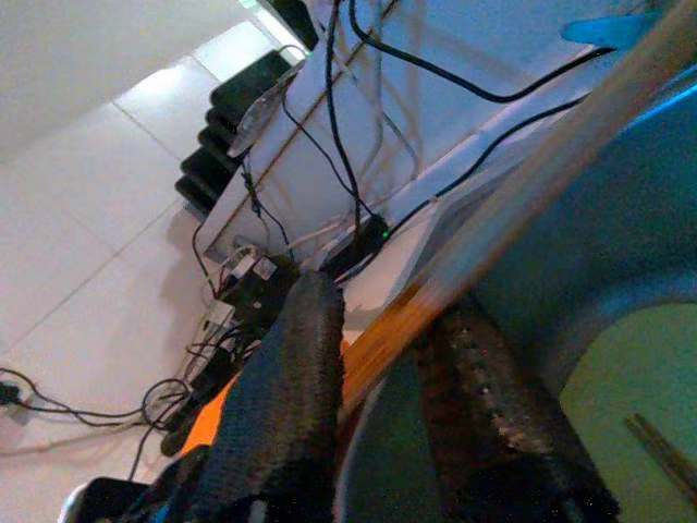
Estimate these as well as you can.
pixel column 254, row 226 depth (from camera) - 84 cm
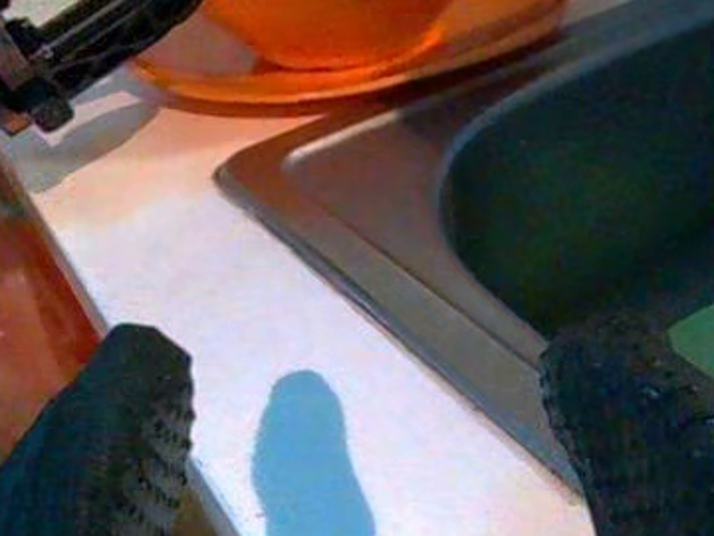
pixel column 633, row 413 depth (from camera) - 8 cm
